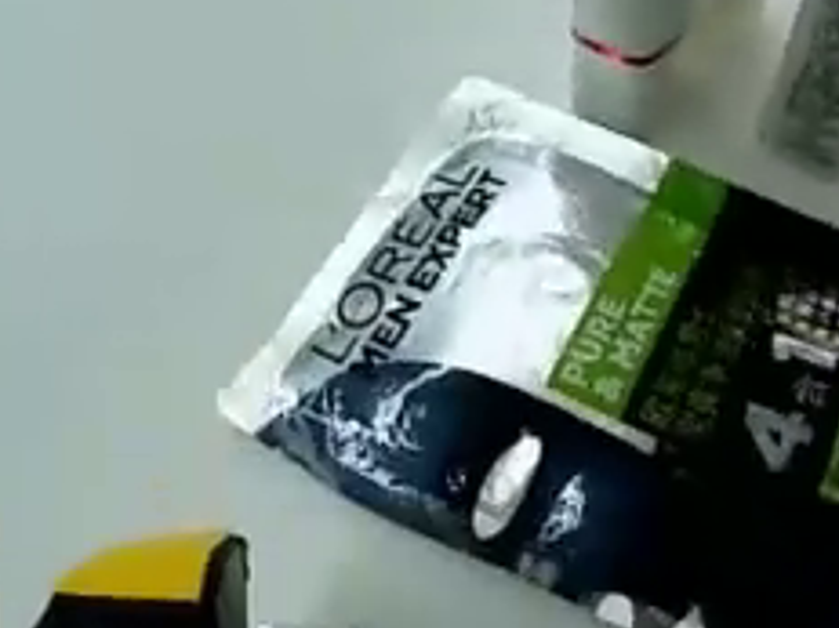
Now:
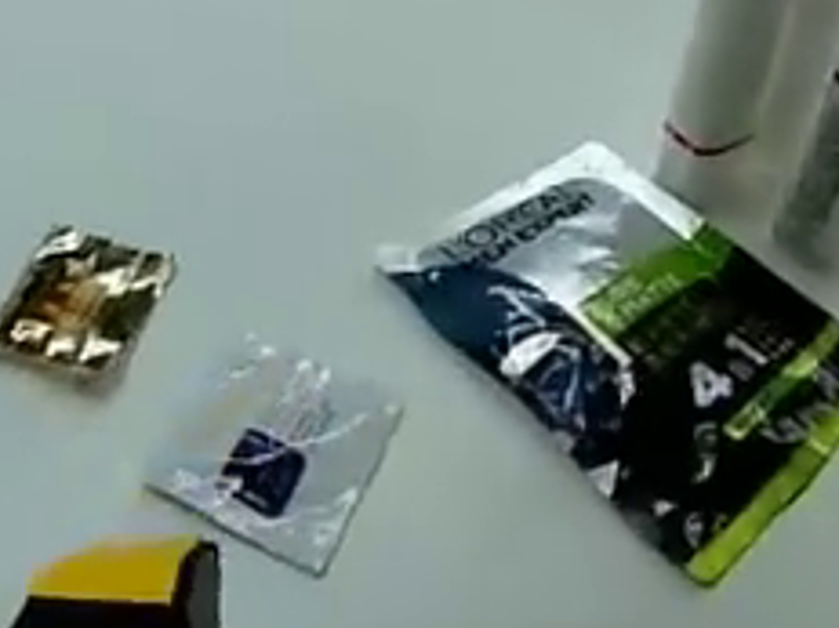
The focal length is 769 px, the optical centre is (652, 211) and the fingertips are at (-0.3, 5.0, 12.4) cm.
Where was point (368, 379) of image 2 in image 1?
[302, 612]
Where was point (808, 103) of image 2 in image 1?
out of view
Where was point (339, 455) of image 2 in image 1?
out of view
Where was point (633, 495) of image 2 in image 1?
out of view
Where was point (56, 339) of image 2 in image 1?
out of view
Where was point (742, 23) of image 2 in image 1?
out of view
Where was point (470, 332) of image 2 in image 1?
[410, 479]
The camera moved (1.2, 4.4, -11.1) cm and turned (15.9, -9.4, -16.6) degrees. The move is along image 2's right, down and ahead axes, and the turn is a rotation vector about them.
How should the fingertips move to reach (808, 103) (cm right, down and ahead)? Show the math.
Match in image 1: out of view, so can't triangulate
Depth ~ 32.4 cm
Right of the camera = (x - centre x) * depth / focal length = (808 - 652) * 32.4 / 769 = 6.6 cm
Down from the camera = (y - centre y) * depth / focal length = (103 - 211) * 32.4 / 769 = -4.6 cm
Offset = (right, down, depth) - fingertips = (6.6, -4.6, 32.4) - (-0.3, 5.0, 12.4) = (6.9, -9.6, 20.0) cm
Would the fingertips close on that exact spot? no
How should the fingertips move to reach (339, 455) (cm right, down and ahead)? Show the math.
Match in image 1: out of view, so can't triangulate
Depth ~ 20.7 cm
Right of the camera ~ -9.3 cm
Down from the camera ~ 7.3 cm
Offset = (right, down, depth) - fingertips = (-9.3, 7.3, 20.7) - (-0.3, 5.0, 12.4) = (-9.0, 2.3, 8.3) cm
Would the fingertips close on that exact spot? no
